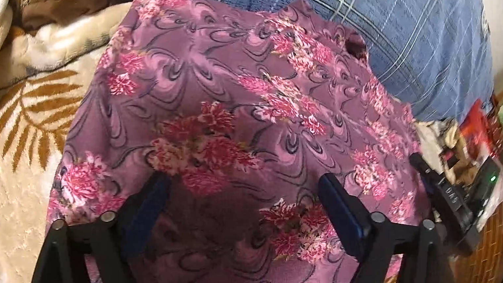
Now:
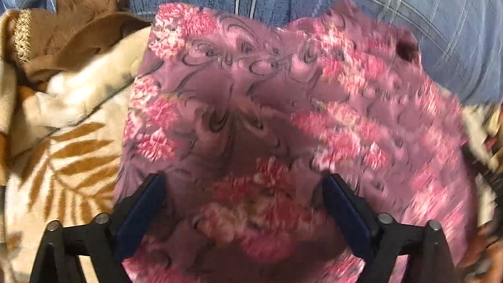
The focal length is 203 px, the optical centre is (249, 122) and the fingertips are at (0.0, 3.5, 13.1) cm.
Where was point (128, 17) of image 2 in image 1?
out of view
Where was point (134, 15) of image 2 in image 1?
out of view
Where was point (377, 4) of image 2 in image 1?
[328, 8]
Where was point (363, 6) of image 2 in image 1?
[315, 8]
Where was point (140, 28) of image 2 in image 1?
[124, 2]
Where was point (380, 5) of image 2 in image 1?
[331, 10]
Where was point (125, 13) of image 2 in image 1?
out of view
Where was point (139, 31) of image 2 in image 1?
[122, 4]
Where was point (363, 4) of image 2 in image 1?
[315, 7]
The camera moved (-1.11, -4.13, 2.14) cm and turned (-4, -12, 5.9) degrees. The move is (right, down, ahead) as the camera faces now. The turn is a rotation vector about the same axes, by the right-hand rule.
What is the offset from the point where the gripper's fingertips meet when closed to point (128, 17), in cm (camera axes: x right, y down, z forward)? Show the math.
Match in image 1: out of view, so can't triangulate
Depth: about 14.3 cm
Right of the camera: about -11.0 cm
Down from the camera: about -9.5 cm
From the fingertips = (right, down, depth) - fingertips = (-11.0, -9.5, 14.3) - (0.0, 3.5, 13.1) = (-11.0, -13.0, 1.2) cm
Would closing now pinch that exact spot? no
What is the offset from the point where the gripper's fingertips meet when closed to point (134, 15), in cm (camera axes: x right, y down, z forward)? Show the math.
Match in image 1: out of view, so can't triangulate
Depth: about 14.7 cm
Right of the camera: about -10.7 cm
Down from the camera: about -9.9 cm
From the fingertips = (right, down, depth) - fingertips = (-10.7, -9.9, 14.7) - (0.0, 3.5, 13.1) = (-10.7, -13.4, 1.6) cm
Would closing now pinch that exact spot? no
